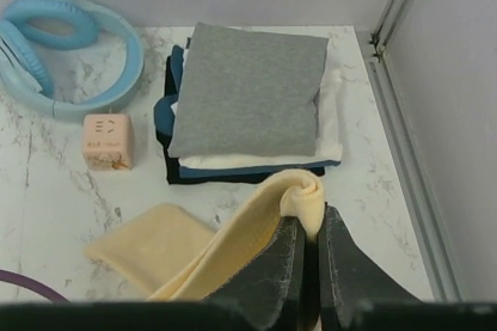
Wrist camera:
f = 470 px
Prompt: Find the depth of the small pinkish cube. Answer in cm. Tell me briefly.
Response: Depth: 59.2 cm.

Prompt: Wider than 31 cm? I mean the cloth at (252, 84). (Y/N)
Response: N

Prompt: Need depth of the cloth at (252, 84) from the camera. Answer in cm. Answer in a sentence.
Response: It's about 61.9 cm away.

